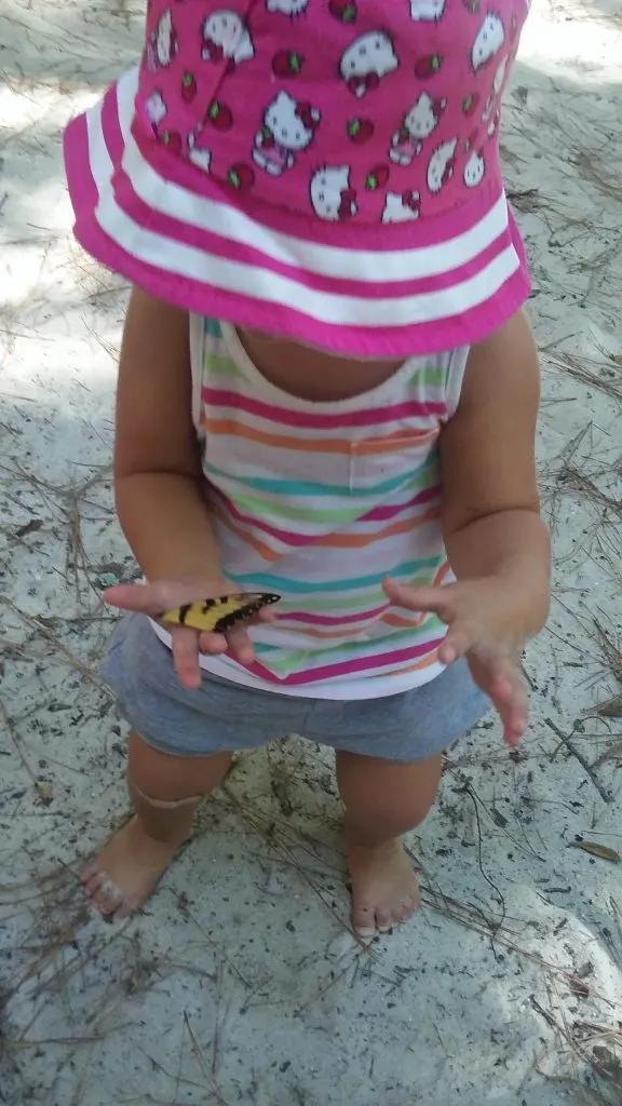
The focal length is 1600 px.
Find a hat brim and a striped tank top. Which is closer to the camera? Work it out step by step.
Hat brim: at (286, 247), depth ≈ 85.7 cm
Striped tank top: at (324, 515), depth ≈ 108.8 cm
Comparison: 85.7 < 108.8
Closer to the camera: hat brim
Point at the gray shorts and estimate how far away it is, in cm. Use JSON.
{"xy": [274, 710], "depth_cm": 119.0}
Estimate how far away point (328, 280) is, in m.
0.861
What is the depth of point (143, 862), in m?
1.348
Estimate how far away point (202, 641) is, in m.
0.966
